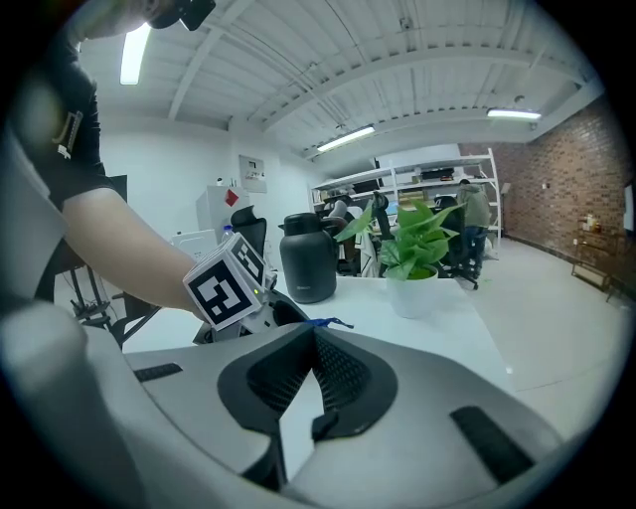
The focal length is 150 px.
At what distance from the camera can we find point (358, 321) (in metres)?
0.262

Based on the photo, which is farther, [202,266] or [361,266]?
[361,266]

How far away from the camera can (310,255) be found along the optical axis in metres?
0.330

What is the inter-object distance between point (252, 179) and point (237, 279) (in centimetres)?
247.8

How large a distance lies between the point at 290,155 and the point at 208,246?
2.853m

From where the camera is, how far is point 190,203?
1.475 meters

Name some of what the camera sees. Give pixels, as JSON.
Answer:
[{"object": "cloth", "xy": [324, 323]}]

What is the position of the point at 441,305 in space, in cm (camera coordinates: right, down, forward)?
(25.4, 11.3, 24.2)

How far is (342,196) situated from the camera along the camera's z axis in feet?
4.775

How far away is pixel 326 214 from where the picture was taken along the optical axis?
148.9cm

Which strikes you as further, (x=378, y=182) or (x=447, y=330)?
(x=378, y=182)

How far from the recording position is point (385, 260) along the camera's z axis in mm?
289

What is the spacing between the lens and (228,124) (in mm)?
1745

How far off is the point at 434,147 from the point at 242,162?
391.8cm

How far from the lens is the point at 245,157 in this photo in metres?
1.987

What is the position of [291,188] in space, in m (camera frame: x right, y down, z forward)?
(-0.518, -1.269, 2.922)

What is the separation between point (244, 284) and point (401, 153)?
13.423 ft

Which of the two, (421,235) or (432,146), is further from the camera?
(432,146)
